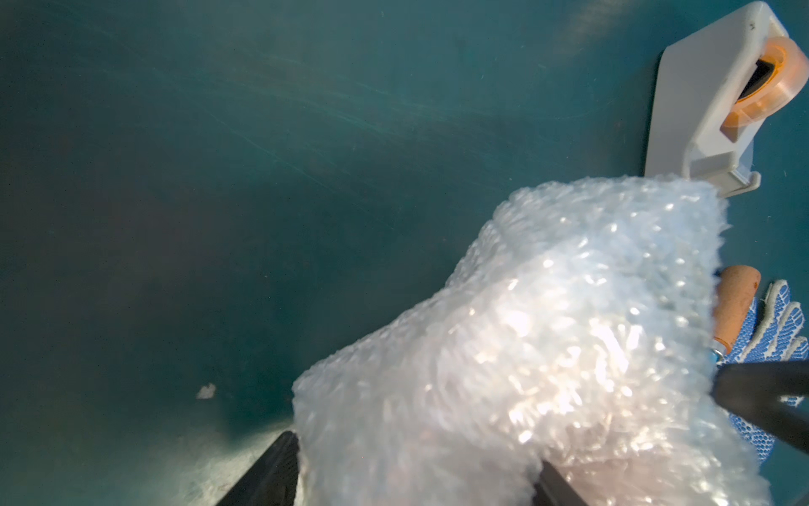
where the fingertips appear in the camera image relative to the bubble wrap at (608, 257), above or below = below
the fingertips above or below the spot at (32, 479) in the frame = above
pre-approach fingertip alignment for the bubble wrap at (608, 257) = 4.8 centimetres to the right, 5.9 centimetres up
